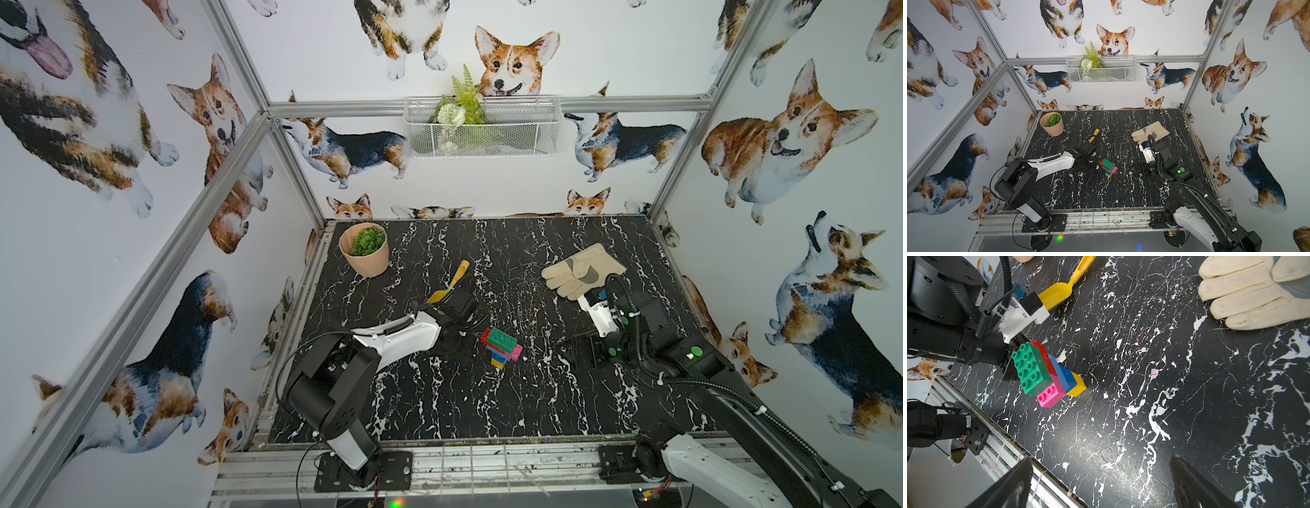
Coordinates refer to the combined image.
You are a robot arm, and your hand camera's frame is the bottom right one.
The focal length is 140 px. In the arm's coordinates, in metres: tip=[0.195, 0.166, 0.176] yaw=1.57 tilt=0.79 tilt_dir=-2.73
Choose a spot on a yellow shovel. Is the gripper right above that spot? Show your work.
Yellow shovel: pixel (1059, 292)
Spot straight below the gripper: (1139, 438)
Gap right in the image ≈ -0.176 m
Gap up in the image ≈ 0.320 m
Image right, in the arm's axes = (cos(yaw), sin(yaw)) = (cos(1.57), sin(1.57)) = (0.001, 1.000)
Image up, in the arm's axes = (-sin(yaw), cos(yaw)) = (-1.000, 0.001)
Move = gap right × image right + gap up × image up = -0.176 × (0.001, 1.000) + 0.320 × (-1.000, 0.001) = (-0.320, -0.176) m
Goal = tip + move = (0.195, 0.166) + (-0.320, -0.176) = (-0.125, -0.010) m
Length of the move = √((-0.320)² + (-0.176)²) = 0.365 m
Lined up (within 0.02 m)? 0.365 ≥ 0.02, so no
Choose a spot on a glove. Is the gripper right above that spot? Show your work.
Glove: pixel (1255, 292)
Spot straight below the gripper: (1139, 438)
Gap right in the image ≈ 0.185 m
Gap up in the image ≈ 0.203 m
Image right, in the arm's axes = (cos(yaw), sin(yaw)) = (cos(1.57), sin(1.57)) = (0.001, 1.000)
Image up, in the arm's axes = (-sin(yaw), cos(yaw)) = (-1.000, 0.001)
Move = gap right × image right + gap up × image up = 0.185 × (0.001, 1.000) + 0.203 × (-1.000, 0.001) = (-0.203, 0.185) m
Goal = tip + move = (0.195, 0.166) + (-0.203, 0.185) = (-0.008, 0.351) m
Length of the move = √((-0.203)² + 0.185²) = 0.275 m
Lined up (within 0.02 m)? 0.275 ≥ 0.02, so no
